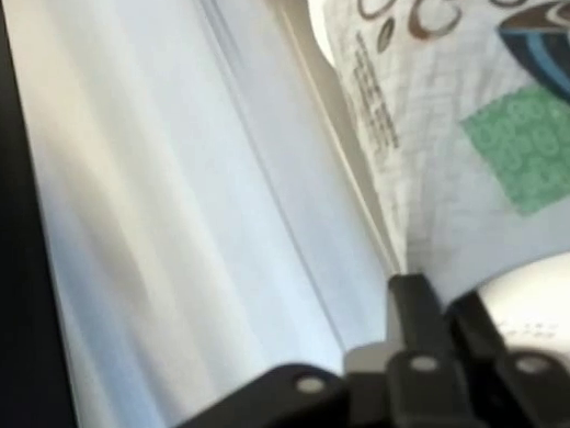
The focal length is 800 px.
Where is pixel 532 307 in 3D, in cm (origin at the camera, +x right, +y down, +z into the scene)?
(5.3, 2.0, 17.3)

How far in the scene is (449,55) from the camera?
0.172 metres

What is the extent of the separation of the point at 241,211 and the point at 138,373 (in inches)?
3.04

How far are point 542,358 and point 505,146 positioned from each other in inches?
1.86

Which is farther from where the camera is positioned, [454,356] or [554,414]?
[454,356]

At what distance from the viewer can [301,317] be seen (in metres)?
0.299

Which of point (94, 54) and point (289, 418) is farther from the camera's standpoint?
point (94, 54)

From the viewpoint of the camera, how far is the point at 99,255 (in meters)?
0.338

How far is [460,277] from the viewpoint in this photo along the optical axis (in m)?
0.156

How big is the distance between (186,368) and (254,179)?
84 mm

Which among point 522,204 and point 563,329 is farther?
point 563,329

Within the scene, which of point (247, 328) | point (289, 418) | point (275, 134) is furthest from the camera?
point (275, 134)

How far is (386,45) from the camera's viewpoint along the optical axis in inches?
7.27

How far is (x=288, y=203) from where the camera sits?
1.068ft

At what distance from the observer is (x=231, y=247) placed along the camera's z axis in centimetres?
32.3

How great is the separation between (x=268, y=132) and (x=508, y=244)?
0.674ft

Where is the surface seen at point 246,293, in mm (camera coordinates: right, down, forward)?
(-15, 31, 310)

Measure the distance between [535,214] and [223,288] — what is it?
0.592ft

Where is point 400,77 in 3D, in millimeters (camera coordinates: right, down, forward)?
(26, -30, 179)

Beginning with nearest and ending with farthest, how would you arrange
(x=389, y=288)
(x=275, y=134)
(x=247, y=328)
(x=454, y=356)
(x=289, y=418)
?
1. (x=289, y=418)
2. (x=454, y=356)
3. (x=389, y=288)
4. (x=247, y=328)
5. (x=275, y=134)

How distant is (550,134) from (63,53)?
1.025ft

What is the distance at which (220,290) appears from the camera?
314 mm

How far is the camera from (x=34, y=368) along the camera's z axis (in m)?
0.320
